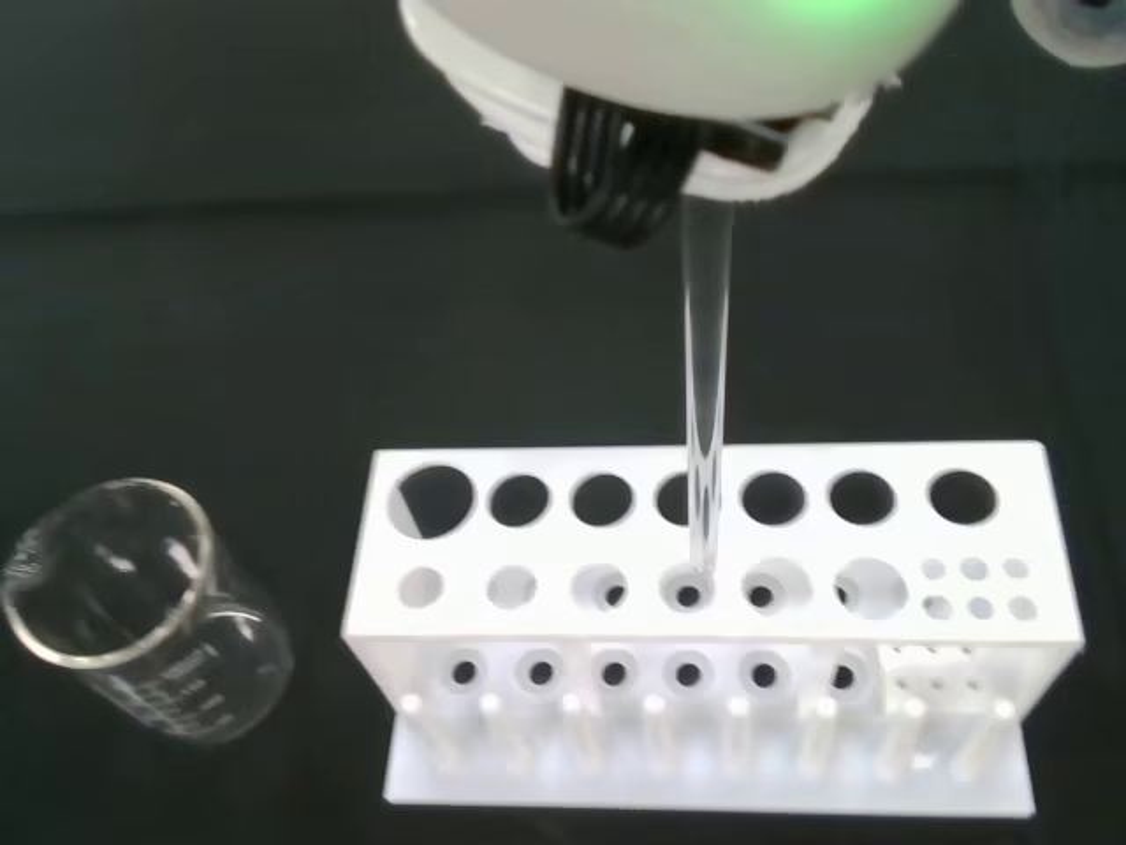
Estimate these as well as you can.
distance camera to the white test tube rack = 330 millimeters
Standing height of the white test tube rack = 91 millimeters
